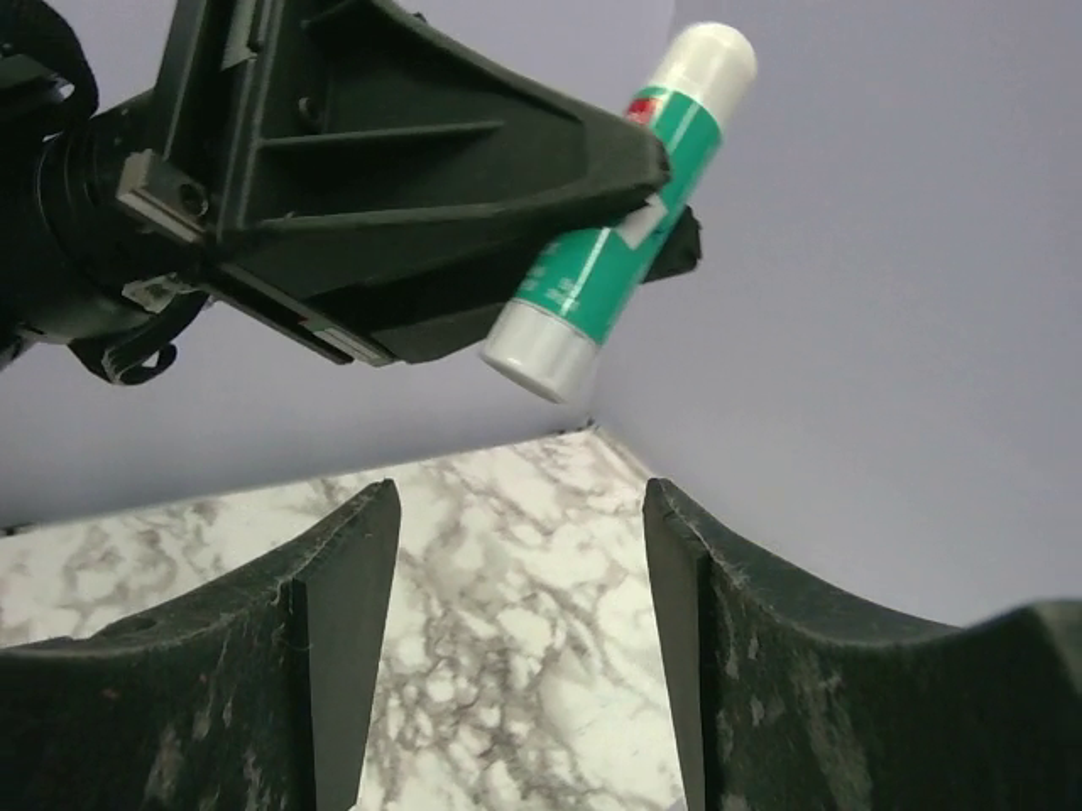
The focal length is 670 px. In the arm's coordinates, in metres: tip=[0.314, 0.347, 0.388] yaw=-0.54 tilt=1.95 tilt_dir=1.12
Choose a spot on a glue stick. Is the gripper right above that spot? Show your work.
Glue stick: at (546, 338)
Going straight down, the gripper lands at: (520, 497)
Error right in the picture ~ -0.003 m
Error up in the picture ~ -0.015 m (measured parallel to the ground, though from here the point appears above the landing spot)
Picture right, in the arm's axes = (cos(yaw), sin(yaw)) = (cos(-0.54), sin(-0.54)) = (0.858, -0.514)
Picture up, in the arm's axes = (-sin(yaw), cos(yaw)) = (0.514, 0.858)
Move = error right * picture right + error up * picture up = -0.003 * (0.858, -0.514) + (-0.015) * (0.514, 0.858) = (-0.010, -0.011) m
Goal = tip + move = (0.314, 0.347) + (-0.010, -0.011) = (0.304, 0.336) m
Length of the move = sqrt((-0.010)**2 + (-0.011)**2) = 0.015 m
Lined up (within 0.02 m)? 0.015 < 0.02, so yes
